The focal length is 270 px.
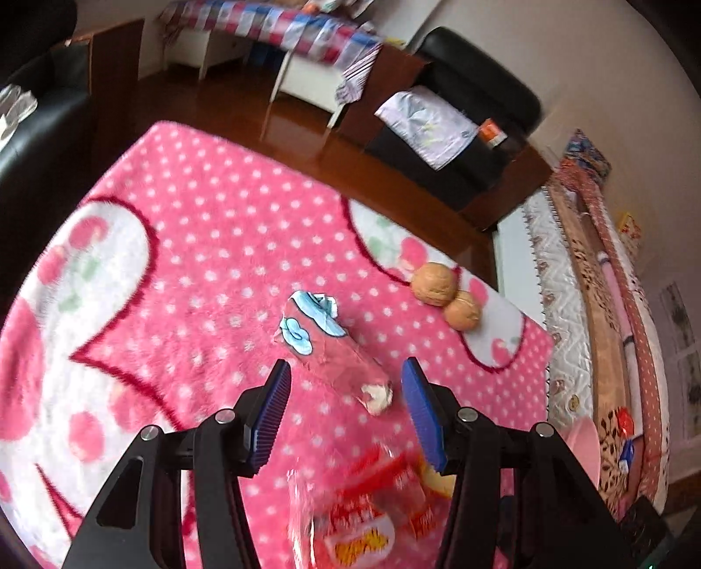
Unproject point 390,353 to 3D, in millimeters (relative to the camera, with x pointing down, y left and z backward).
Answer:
(42, -31, -194)

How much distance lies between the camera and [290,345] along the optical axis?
15.2 centimetres

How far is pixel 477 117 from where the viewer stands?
3.665 feet

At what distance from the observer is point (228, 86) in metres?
1.05

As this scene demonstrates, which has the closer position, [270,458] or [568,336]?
[270,458]

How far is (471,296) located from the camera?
215 millimetres

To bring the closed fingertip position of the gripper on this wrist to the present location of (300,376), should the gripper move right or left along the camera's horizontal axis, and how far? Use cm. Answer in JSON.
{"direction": "left", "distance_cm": 2.9}

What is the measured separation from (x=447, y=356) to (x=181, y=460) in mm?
207

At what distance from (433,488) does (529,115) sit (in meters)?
1.81

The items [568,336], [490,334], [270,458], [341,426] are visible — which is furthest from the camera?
[568,336]

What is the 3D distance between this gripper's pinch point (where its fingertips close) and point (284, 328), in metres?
0.04

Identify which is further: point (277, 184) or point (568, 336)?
point (568, 336)

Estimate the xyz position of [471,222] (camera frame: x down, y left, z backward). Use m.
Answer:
(-0.387, -0.639, -1.263)

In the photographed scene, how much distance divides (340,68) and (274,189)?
112.4 centimetres

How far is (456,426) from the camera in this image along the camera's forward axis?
73 millimetres

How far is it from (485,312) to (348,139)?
1185mm

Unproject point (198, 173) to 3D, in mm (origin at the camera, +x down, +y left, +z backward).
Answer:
(-101, 123, -180)

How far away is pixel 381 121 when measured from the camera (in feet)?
3.31

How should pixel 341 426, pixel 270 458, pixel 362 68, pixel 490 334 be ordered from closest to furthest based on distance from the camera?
pixel 270 458
pixel 341 426
pixel 490 334
pixel 362 68

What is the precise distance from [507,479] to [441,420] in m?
0.22

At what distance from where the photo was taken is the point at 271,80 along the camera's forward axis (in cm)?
121.0

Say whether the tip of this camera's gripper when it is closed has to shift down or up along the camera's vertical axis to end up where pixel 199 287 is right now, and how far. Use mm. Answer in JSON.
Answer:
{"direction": "up", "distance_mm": 41}

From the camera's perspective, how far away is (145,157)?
0.16 meters

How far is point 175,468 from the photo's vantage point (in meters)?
0.06

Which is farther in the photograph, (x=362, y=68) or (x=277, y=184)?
(x=362, y=68)

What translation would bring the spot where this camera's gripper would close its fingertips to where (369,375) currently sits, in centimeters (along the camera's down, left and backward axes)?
(1.1, -1.3, -2.4)

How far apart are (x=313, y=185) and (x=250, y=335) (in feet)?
0.44
